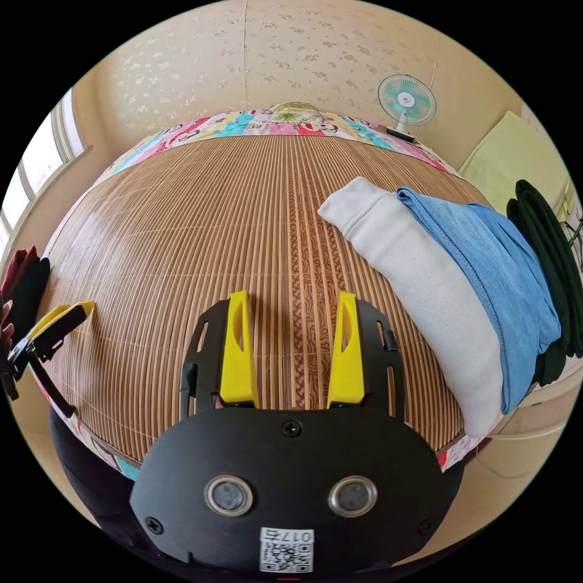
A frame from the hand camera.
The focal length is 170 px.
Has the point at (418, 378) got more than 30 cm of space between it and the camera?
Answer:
no
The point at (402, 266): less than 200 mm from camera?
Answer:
yes
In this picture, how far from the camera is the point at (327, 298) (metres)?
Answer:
0.157 m or so.
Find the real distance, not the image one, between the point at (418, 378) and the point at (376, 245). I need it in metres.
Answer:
Straight line: 0.134 m.
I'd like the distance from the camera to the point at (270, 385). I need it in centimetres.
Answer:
I'd say 12.2 cm.
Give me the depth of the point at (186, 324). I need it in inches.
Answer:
Depth: 5.5 in.
